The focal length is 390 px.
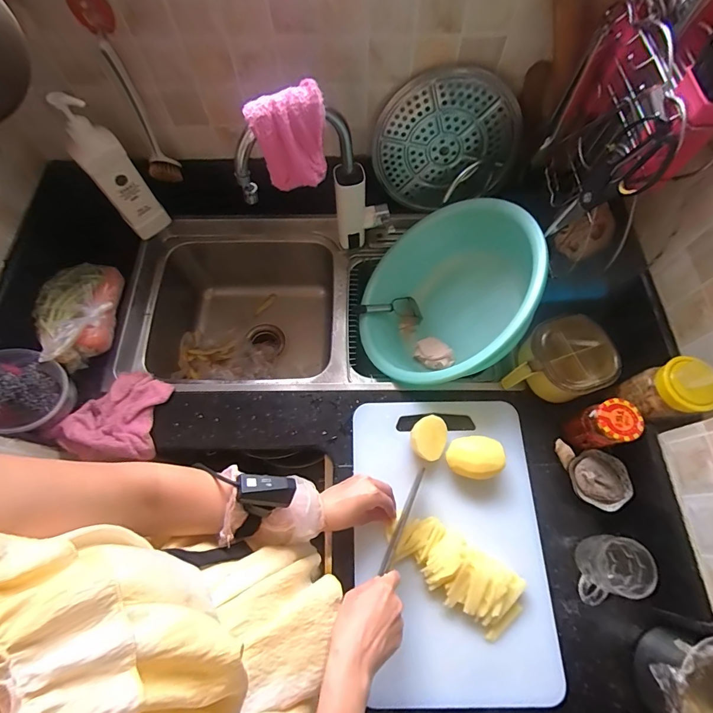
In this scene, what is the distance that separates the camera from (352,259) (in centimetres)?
89.1

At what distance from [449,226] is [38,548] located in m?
0.786

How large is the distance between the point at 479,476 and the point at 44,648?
55.2cm

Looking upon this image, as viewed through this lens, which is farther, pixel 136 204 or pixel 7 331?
pixel 136 204

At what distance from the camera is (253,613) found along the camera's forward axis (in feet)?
1.325

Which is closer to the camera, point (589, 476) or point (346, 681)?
point (346, 681)

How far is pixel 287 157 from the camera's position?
22.68 inches

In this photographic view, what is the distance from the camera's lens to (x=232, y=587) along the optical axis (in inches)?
16.14

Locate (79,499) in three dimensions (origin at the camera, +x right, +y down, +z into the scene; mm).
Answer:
(-225, 116, 315)

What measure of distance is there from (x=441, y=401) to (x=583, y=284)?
14.80 inches

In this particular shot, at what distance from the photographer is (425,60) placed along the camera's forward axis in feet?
2.078

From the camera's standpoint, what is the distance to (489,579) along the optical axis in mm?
566

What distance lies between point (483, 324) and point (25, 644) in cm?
76.5

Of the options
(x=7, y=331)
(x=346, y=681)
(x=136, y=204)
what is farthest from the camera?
(x=136, y=204)

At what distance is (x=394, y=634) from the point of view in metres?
0.457

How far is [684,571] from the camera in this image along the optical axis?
21.24 inches

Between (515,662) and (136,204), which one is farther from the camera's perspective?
(136,204)

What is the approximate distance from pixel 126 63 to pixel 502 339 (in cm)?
77.9

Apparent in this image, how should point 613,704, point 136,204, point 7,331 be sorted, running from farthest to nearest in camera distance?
point 136,204, point 7,331, point 613,704

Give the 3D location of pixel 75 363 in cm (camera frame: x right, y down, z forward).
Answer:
(-51.2, 1.3, 70.4)

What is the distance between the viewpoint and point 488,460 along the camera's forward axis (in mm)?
618

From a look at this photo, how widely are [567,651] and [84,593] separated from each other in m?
0.656

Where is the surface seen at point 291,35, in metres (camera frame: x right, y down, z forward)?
(-0.101, -0.497, 0.599)
